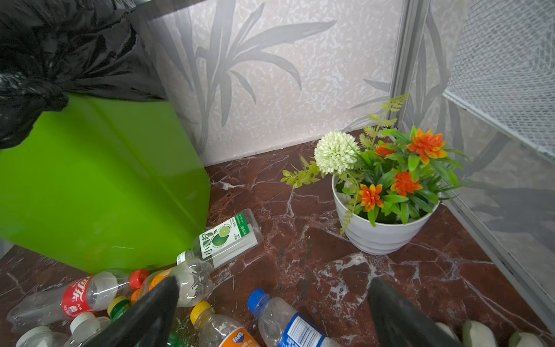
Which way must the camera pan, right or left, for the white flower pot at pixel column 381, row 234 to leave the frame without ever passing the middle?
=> Left.
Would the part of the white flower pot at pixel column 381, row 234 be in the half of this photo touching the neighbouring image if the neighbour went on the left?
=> No.
